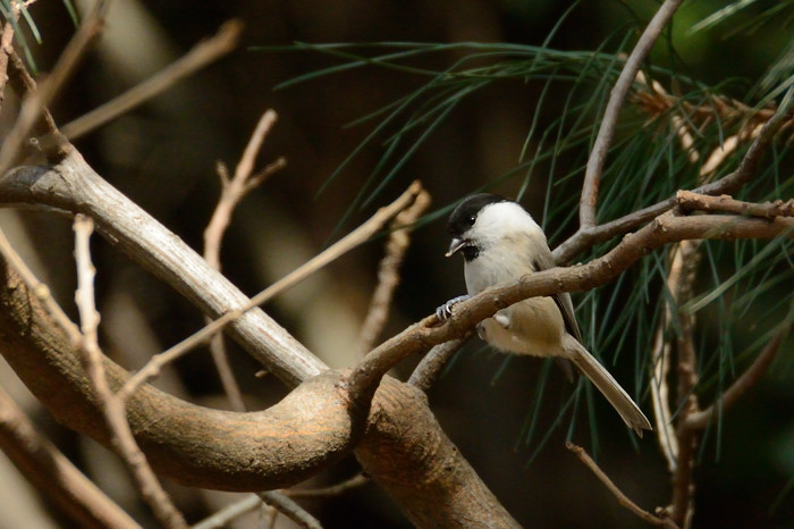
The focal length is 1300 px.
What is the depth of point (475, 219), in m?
0.463
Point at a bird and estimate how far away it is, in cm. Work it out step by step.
Location: (531, 318)
Edge pixels: (458, 204), (640, 436)
Apparent size = √((640 - 458)² + (436 - 204)²) = 295 px
Real size ≈ 10.3 cm
Distance = focal length · real size / apparent size = 1300 · 10.3 / 295 = 45.4 cm
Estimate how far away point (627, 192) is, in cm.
41.2
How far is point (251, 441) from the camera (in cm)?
33.0
